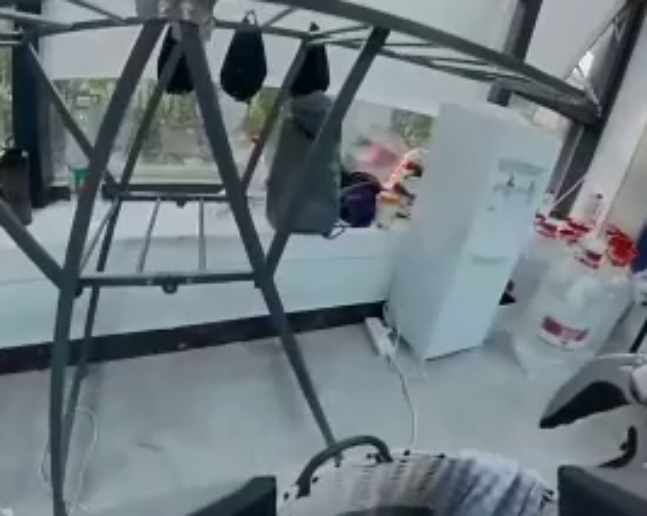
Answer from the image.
**Can you estimate how far point [444, 294] is from the grey metal drying rack near [185, 6]? Reply in plain English.**
I get 37.6 inches.

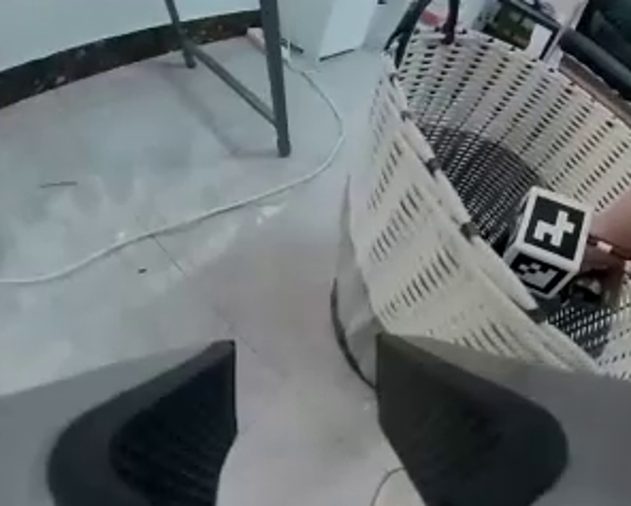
**Can you estimate how far point [312, 122] is from the floor near [118, 201]? Reply in plain English.**
I get 19.7 inches.

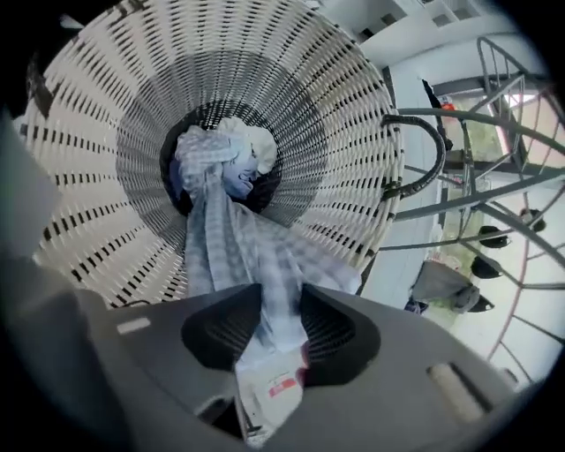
**Can you estimate how far point [171, 227] is from point [271, 165]? Reply in plain English.**
I get 11.7 inches.

